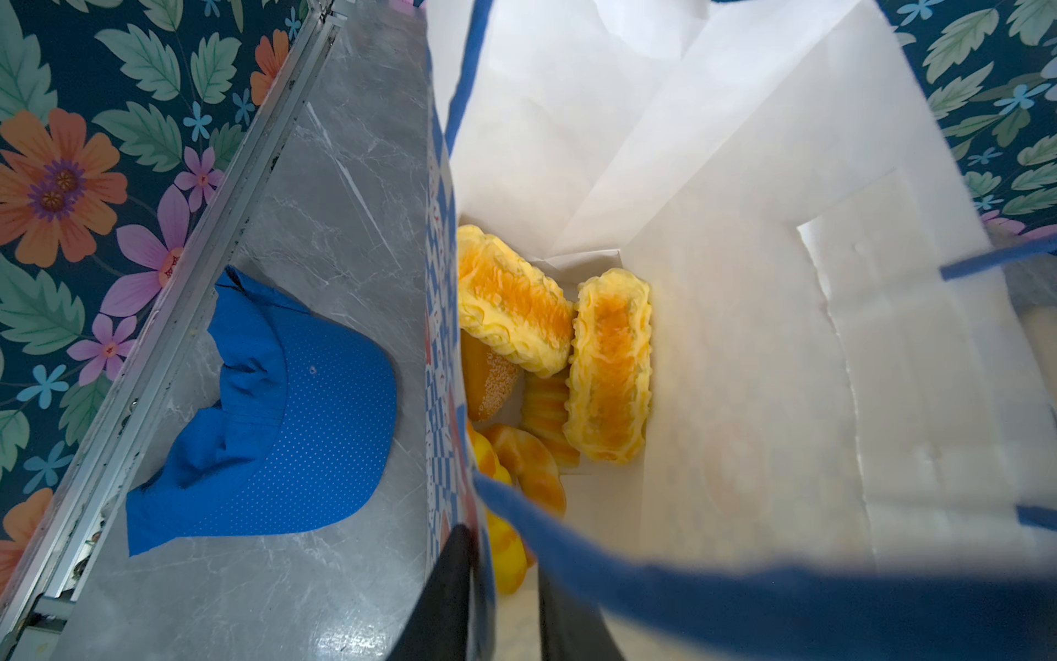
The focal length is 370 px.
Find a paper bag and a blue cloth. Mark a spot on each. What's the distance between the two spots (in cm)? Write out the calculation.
Paper bag: pixel (721, 143), depth ≈ 17.6 cm
Blue cloth: pixel (277, 460), depth ≈ 28.2 cm
Difference in the image plane ≈ 32.9 cm
Depth difference = 28.2 - 17.6 = 10.6 cm
Straight-line distance = √(difference in the image plane² + depth difference²) = √(32.9² + 10.6²) = 34.6 cm
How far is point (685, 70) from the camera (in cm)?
14.8
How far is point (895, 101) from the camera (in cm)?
11.7
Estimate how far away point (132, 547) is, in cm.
26.9
